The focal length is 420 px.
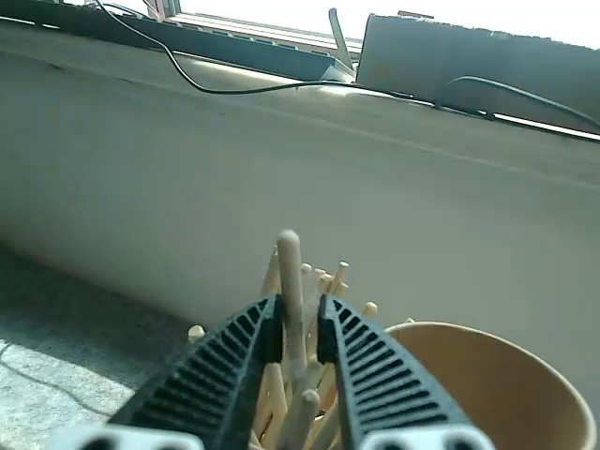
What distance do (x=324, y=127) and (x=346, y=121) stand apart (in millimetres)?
23

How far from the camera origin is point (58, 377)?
361 millimetres

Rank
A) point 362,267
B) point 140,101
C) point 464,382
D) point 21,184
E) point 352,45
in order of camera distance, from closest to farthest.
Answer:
1. point 464,382
2. point 362,267
3. point 140,101
4. point 21,184
5. point 352,45

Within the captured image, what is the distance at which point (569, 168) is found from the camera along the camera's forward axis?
278 millimetres

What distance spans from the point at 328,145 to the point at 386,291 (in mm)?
137

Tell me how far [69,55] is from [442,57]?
1.106ft

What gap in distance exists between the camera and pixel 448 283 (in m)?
0.352

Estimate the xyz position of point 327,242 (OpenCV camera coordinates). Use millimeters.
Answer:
(15, 16, 384)

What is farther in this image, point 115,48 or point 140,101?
point 140,101

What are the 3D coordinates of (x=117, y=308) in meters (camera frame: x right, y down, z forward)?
(-0.213, 0.092, 0.468)

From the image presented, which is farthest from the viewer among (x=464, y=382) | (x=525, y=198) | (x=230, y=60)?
(x=230, y=60)

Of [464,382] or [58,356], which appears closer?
[464,382]

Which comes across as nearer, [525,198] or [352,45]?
[525,198]

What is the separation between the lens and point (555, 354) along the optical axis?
336 millimetres

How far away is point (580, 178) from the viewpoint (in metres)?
0.279

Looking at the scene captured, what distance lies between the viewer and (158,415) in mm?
80

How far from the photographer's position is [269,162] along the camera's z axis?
381 millimetres

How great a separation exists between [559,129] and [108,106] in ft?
1.304

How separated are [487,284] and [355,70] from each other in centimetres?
19.9

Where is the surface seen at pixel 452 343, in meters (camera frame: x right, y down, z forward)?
(0.060, 0.050, 0.180)

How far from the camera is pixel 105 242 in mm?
487

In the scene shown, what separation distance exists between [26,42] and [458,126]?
410 mm

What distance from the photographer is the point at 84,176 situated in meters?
0.468
